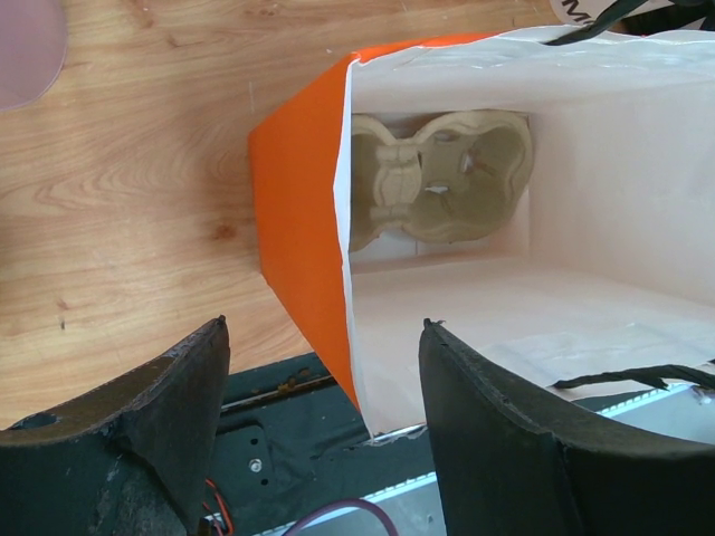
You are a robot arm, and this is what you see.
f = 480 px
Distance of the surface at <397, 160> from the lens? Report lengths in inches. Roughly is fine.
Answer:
14 inches, roughly.
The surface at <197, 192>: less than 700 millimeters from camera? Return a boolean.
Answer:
true
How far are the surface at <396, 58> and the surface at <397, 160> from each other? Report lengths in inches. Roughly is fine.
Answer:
About 9 inches, straight-line.
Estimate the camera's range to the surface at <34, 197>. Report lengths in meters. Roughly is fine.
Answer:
About 0.33 meters.
